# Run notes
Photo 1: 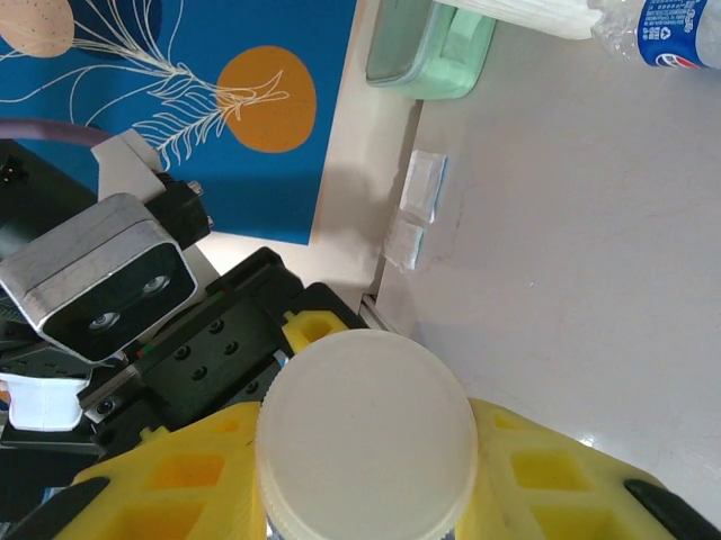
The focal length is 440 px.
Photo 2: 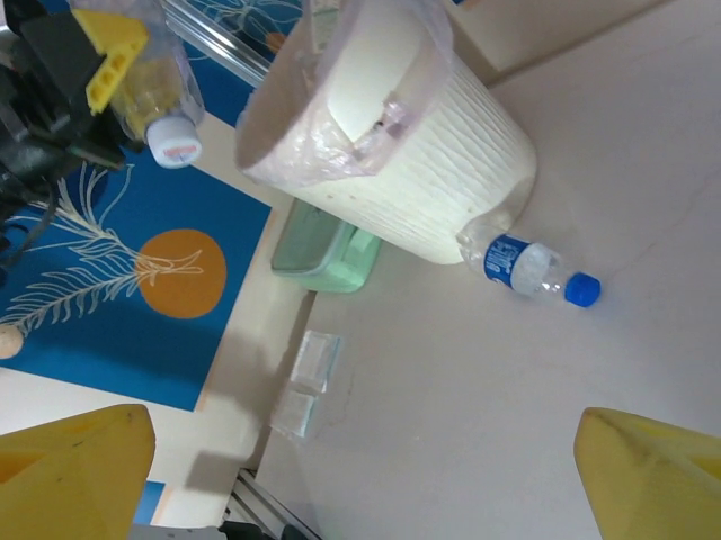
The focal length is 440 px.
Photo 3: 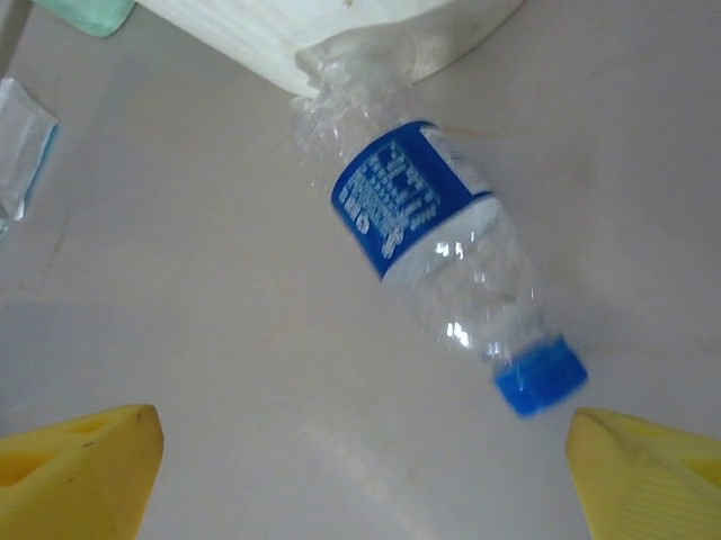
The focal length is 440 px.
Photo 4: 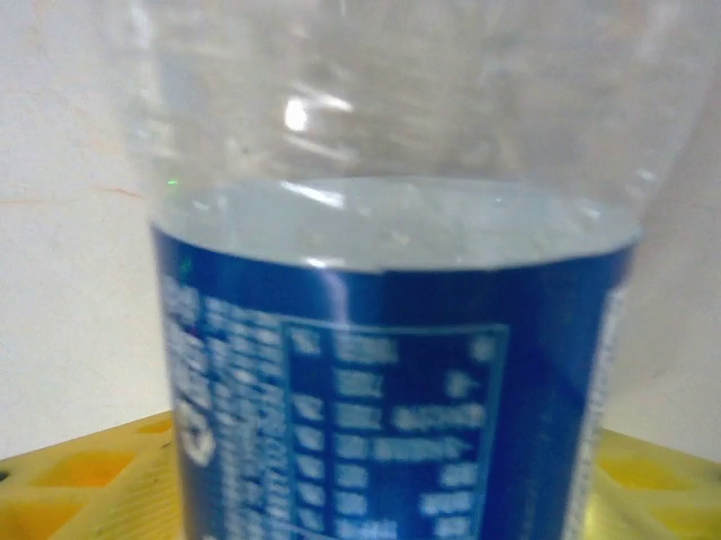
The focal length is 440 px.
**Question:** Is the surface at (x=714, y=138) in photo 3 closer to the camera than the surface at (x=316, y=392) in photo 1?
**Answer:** No.

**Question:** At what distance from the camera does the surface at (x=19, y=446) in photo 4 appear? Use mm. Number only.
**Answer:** 122

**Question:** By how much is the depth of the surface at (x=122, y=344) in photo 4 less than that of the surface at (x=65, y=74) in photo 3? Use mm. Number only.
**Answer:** 276

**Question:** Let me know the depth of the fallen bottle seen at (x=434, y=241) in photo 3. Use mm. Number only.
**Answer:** 156

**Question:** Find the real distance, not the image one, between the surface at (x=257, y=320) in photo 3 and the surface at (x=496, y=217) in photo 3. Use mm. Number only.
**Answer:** 154

